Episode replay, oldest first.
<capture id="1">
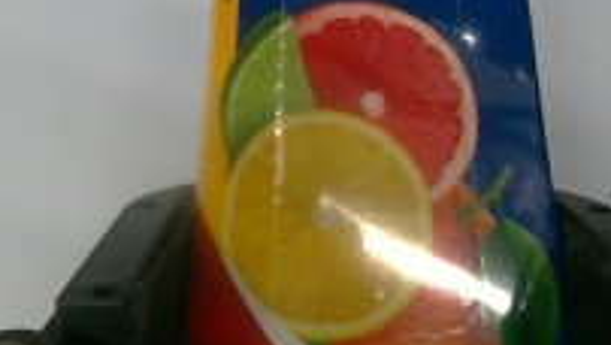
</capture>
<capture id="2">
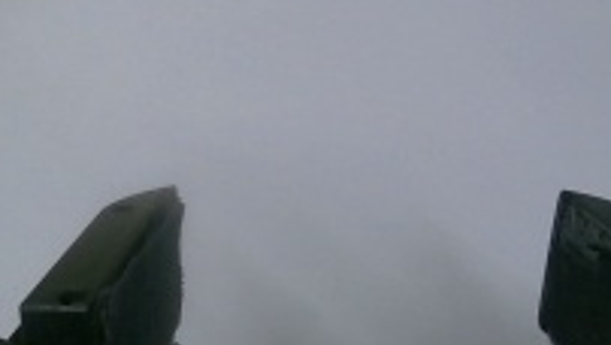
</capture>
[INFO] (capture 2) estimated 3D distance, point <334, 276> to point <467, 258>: 37 mm
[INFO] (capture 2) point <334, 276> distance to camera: 178 mm
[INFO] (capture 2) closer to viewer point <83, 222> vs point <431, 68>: point <83, 222>
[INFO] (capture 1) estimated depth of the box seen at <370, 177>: 83 mm
